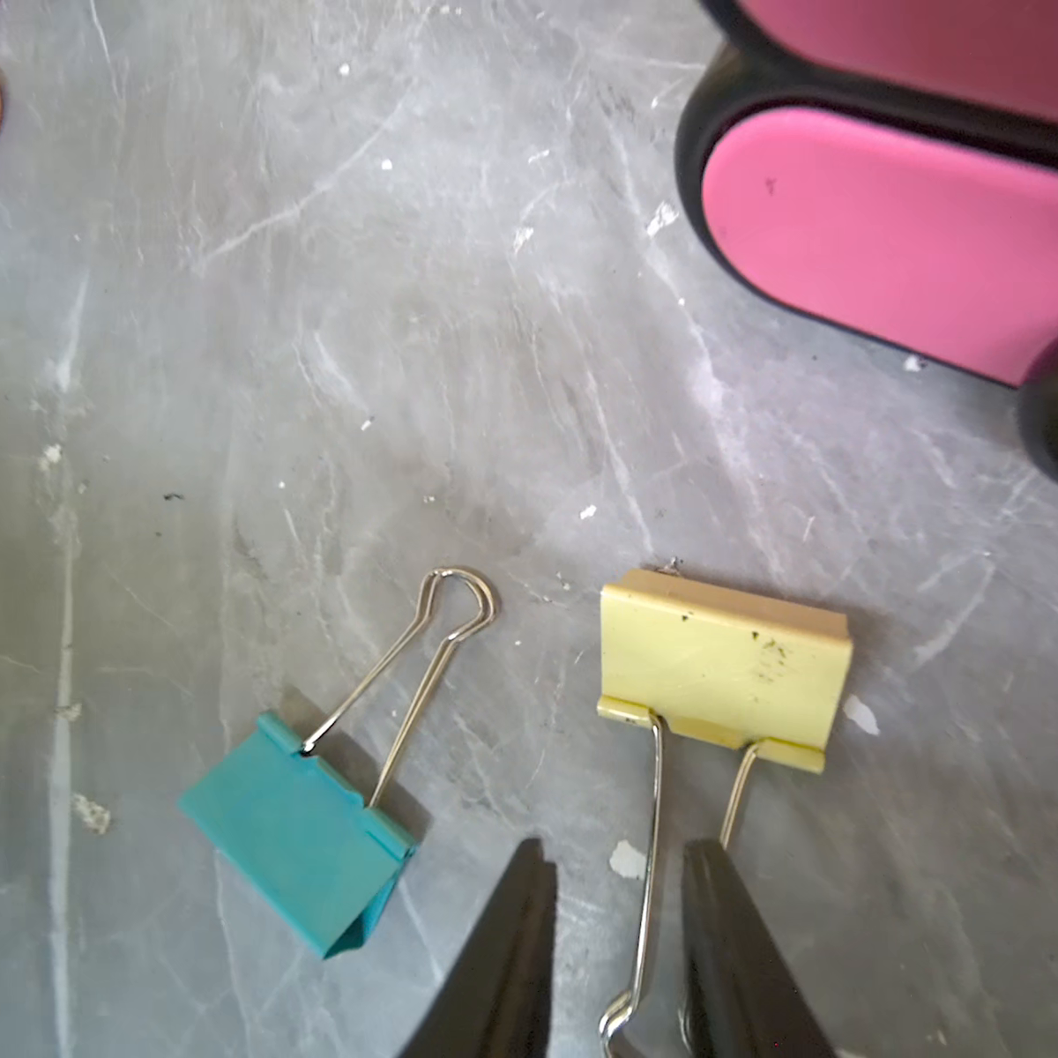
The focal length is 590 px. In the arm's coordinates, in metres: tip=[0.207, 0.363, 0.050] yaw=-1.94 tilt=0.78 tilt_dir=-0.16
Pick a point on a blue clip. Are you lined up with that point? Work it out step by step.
Blue clip: pixel (281, 813)
Where the gripper would land if it went straight down: (646, 830)
Gap right in the image ≈ -0.084 m
Gap up in the image ≈ 0.002 m
Image right, in the arm's axes = (cos(yaw), sin(yaw)) = (cos(-1.94), sin(-1.94)) = (-0.361, -0.933)
Image up, in the arm's axes = (-sin(yaw), cos(yaw)) = (0.933, -0.361)
Move = gap right * image right + gap up * image up = -0.084 * (-0.361, -0.933) + 0.002 * (0.933, -0.361) = (0.032, 0.078) m
Target = tip + move = (0.207, 0.363) + (0.032, 0.078) = (0.239, 0.441) m
Distance to move = sqrt(0.032^2 + 0.078^2) = 0.084 m
Lined up (within 0.02 m)? 0.084 >= 0.02, so no
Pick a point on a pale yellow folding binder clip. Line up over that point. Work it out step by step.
Pale yellow folding binder clip: pixel (722, 666)
Where the gripper would land if it went straight down: (646, 830)
Gap right in the image ≈ 0.019 m
Gap up in the image ≈ 0.032 m
Image right, in the arm's axes = (cos(yaw), sin(yaw)) = (cos(-1.94), sin(-1.94)) = (-0.361, -0.933)
Image up, in the arm's axes = (-sin(yaw), cos(yaw)) = (0.933, -0.361)
Move = gap right * image right + gap up * image up = 0.019 * (-0.361, -0.933) + 0.032 * (0.933, -0.361) = (0.023, -0.029) m
Target = tip + move = (0.207, 0.363) + (0.023, -0.029) = (0.230, 0.334) m
Distance to move = sqrt(0.023^2 + (-0.029)^2) = 0.037 m
Lined up before moving (within 0.02 m)? 0.037 >= 0.02, so no
